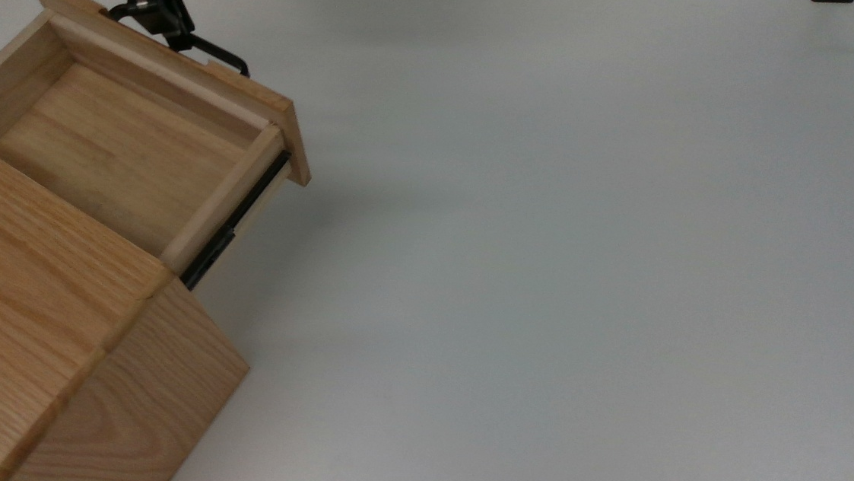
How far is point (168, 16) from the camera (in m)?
0.618
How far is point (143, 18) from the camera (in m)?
0.608
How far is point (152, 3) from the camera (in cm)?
59.3
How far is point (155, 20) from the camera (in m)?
0.617
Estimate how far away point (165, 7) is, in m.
0.612
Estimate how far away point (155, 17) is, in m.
0.612
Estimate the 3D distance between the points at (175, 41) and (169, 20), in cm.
5.9
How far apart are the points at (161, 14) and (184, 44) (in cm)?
7.9
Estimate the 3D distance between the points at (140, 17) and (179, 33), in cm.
6.8
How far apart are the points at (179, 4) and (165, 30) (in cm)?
5.6
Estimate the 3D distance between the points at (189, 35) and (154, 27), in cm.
5.0
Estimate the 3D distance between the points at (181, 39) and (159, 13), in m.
0.077
